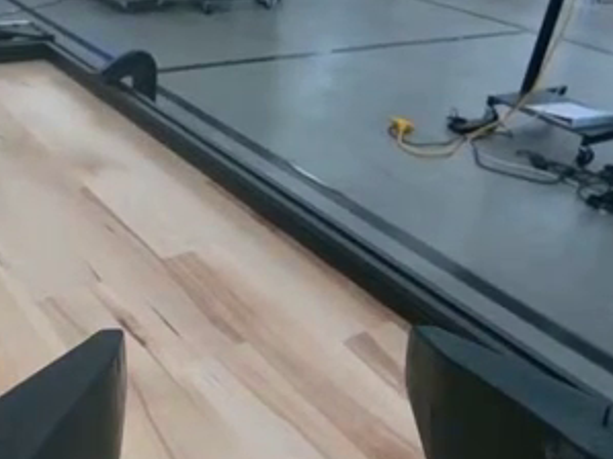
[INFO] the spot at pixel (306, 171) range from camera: 2.7 m
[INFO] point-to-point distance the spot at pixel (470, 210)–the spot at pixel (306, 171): 0.6 m
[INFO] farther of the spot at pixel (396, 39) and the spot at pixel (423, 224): the spot at pixel (396, 39)
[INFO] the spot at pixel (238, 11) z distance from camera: 5.0 m
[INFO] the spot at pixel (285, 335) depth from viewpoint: 0.4 m
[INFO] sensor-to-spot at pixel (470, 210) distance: 2.6 m
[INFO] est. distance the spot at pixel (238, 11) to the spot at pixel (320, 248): 4.8 m
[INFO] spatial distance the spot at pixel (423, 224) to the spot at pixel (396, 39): 2.7 m
